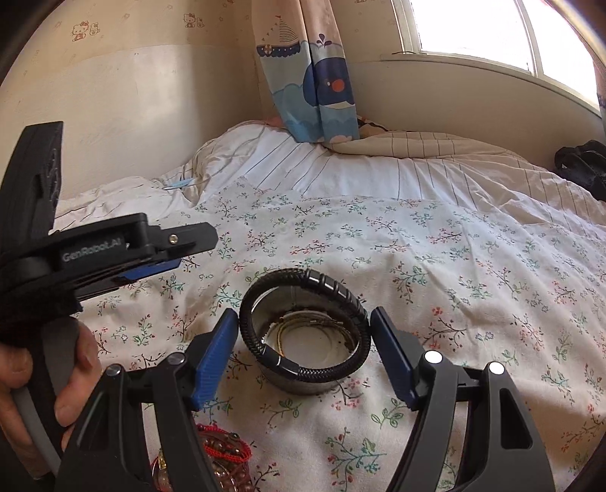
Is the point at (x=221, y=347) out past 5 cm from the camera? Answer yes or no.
Yes
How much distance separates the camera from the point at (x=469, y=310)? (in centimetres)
That's 18.2 cm.
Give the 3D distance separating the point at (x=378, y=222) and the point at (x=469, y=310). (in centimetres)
~24.3 cm
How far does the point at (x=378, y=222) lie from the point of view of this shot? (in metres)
Its depth is about 0.396 m.
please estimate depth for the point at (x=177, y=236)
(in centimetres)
It's about 11.6 cm away.
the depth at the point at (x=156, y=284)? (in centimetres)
Close to 29.9 cm.
